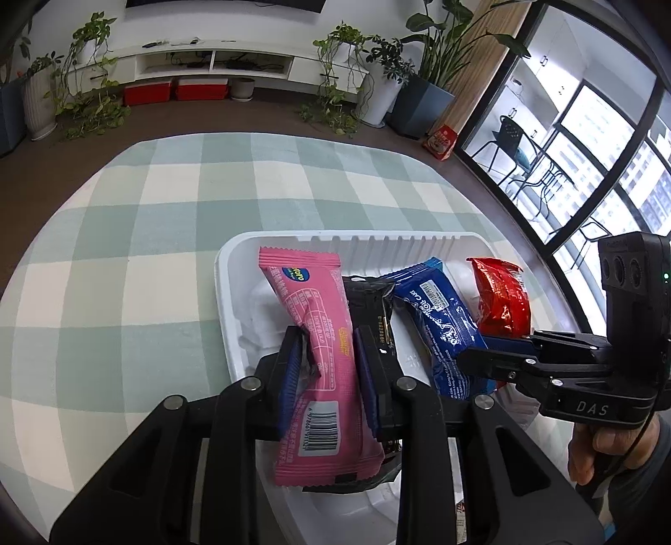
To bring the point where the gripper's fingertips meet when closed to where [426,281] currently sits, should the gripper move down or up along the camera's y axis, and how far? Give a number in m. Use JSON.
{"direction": "up", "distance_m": 0.025}

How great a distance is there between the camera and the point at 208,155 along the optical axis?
228 mm

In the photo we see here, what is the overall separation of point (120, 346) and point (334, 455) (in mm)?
134

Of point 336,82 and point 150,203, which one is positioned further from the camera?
point 336,82

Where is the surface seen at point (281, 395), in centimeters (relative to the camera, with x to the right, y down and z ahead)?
(-1.5, 4.0, 7.4)

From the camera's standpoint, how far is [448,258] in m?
0.247

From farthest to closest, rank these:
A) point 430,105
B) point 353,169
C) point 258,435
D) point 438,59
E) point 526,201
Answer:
point 526,201
point 430,105
point 438,59
point 353,169
point 258,435

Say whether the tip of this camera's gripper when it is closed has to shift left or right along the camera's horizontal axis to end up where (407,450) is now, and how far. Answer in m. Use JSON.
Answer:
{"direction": "right", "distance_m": 0.021}

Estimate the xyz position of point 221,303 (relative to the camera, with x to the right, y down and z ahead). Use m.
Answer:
(-0.055, 0.018, 0.125)

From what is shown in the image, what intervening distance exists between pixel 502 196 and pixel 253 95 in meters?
2.257

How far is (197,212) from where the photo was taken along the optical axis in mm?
190

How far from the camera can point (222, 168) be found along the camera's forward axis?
0.224m

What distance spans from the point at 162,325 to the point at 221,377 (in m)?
0.049

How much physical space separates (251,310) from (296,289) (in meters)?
0.050

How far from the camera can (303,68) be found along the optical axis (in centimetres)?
125.3

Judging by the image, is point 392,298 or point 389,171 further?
point 389,171

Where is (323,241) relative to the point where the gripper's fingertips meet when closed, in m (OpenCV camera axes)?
(-0.002, -0.054, 0.045)

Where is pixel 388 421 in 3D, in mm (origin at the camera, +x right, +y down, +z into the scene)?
(18, 45, 64)

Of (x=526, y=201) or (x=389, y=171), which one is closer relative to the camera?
(x=389, y=171)

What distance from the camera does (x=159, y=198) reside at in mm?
183

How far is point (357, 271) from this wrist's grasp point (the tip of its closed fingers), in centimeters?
8.1

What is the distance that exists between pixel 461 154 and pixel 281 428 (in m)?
2.790

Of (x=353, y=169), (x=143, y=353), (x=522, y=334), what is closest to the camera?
(x=143, y=353)

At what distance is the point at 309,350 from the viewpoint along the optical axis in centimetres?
10.2

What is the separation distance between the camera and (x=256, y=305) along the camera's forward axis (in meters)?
0.156

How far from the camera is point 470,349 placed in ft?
0.479

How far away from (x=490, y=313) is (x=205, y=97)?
6.049 feet
